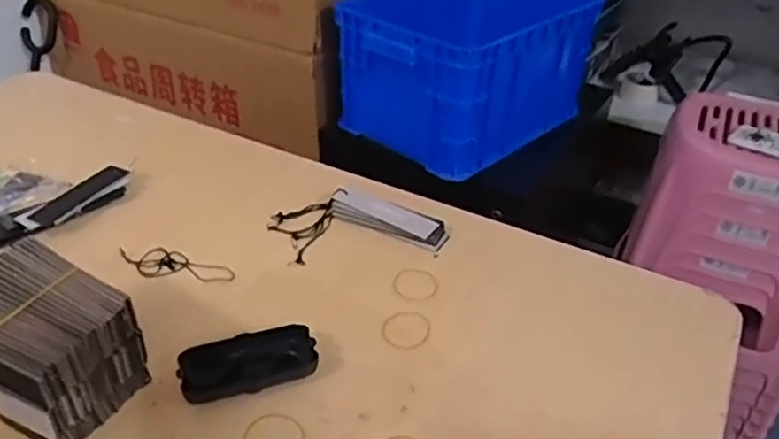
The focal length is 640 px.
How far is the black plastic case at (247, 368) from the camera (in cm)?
54.3
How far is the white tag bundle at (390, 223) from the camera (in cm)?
72.0
